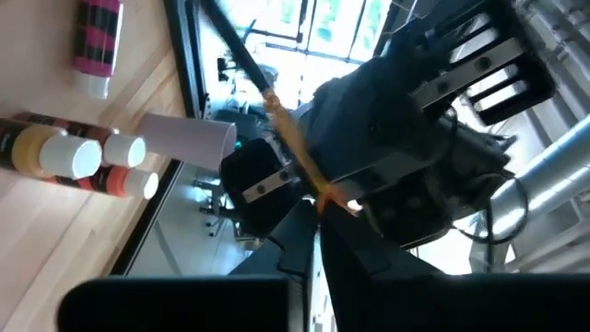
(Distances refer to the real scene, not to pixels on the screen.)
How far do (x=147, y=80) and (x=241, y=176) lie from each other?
318 millimetres

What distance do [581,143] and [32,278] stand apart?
2385 mm

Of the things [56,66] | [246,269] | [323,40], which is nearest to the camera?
[246,269]

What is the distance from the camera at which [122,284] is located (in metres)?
0.035

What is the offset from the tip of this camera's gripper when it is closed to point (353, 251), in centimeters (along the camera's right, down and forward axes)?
(0.3, 0.2, -3.9)

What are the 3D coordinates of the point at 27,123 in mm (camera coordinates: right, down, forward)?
(-173, -26, 193)

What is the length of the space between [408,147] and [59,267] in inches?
15.18

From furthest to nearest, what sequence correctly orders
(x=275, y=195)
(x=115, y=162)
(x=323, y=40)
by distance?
(x=323, y=40)
(x=115, y=162)
(x=275, y=195)

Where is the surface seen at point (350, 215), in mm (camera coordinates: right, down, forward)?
(17, 16, 91)

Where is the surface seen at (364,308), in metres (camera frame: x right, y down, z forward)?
(0.016, 0.033, 0.067)

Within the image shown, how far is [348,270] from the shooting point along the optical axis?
7.6 cm

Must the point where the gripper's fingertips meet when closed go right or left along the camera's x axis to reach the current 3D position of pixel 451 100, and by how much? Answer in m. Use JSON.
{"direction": "right", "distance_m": 0.073}

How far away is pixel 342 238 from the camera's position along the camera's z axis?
0.077 metres

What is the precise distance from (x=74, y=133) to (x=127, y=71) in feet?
0.553

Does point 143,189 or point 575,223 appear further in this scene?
point 575,223

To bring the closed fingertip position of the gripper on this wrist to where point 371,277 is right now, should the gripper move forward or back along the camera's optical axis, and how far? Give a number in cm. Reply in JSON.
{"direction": "back", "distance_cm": 4.8}

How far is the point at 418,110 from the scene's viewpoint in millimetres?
147

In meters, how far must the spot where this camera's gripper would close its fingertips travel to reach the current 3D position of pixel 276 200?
0.097

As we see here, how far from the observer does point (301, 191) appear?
0.202 metres

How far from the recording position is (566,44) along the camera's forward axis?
237.7 cm

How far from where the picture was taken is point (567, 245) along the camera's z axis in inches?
80.37

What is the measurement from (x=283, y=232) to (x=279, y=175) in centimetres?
11.3

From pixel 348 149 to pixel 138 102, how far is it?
1.256ft

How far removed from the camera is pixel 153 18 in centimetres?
41.5

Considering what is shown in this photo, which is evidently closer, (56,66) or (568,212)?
(56,66)

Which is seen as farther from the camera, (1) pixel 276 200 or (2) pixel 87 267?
(2) pixel 87 267

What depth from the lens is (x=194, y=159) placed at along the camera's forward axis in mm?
445
